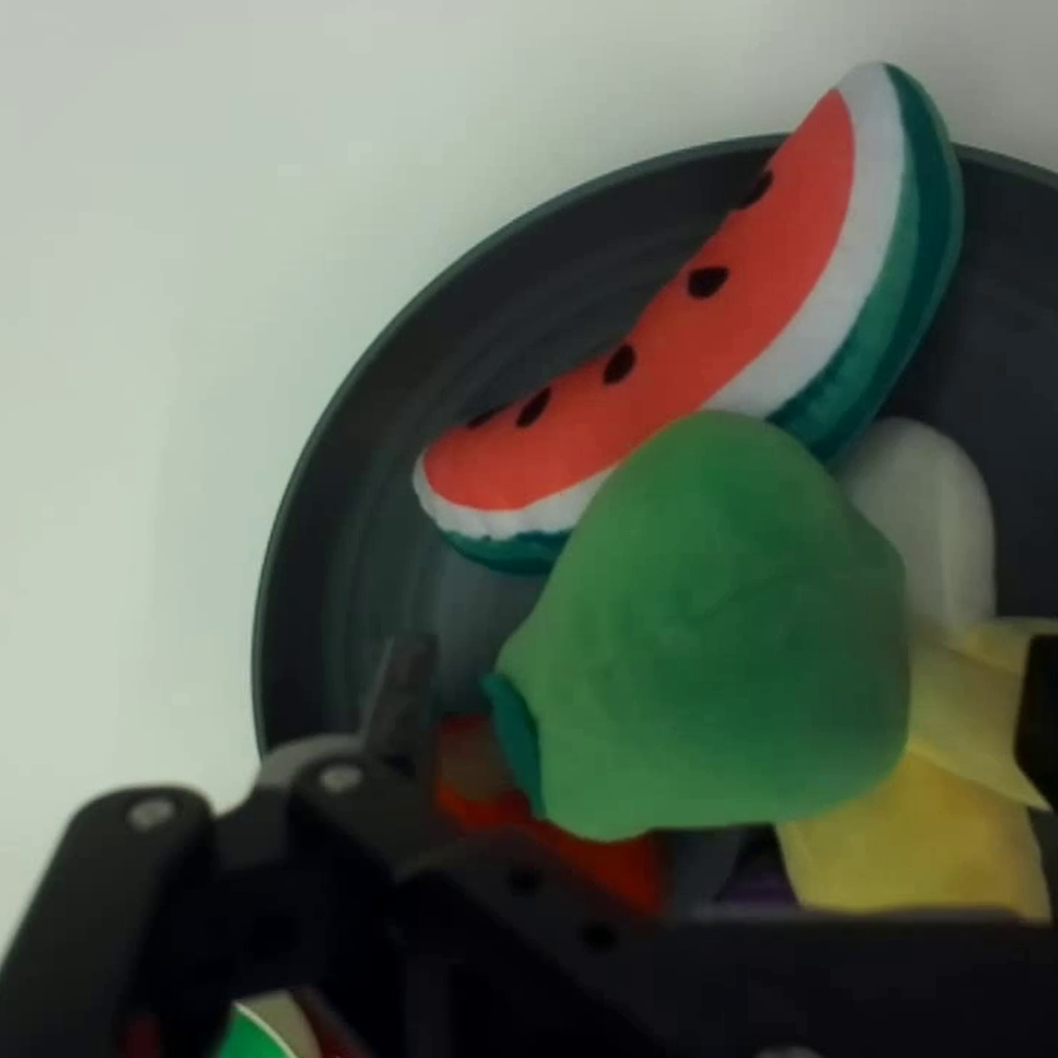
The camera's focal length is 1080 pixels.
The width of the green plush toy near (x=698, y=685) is 3 inches.
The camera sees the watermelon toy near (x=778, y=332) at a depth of 8 inches.
